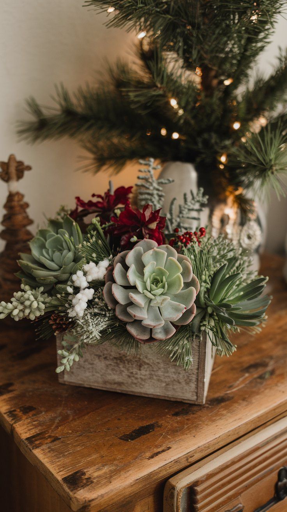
<question>Is the green succulent rosette at pixel (151, 290)'s width bigger than 9 cm?</question>
<answer>yes</answer>
<question>Distance, the green succulent rosette at pixel (151, 290) to the weathered wood planter at pixel (142, 372)? Tell me briefly.</question>
<answer>Close to 15.0 cm.</answer>
<question>how long the blue-green succulent at pixel (52, 255) is? Tell me briefly.</question>
<answer>around 10.6 cm</answer>
<question>Give the true size of the weathered wood planter along its longest axis. Tell me briefly.</question>
<answer>Approximately 21.0 cm.</answer>
<question>What's the depth of the weathered wood planter in this frame? Tell me briefly.</question>
<answer>I'd say 74.0 cm.</answer>
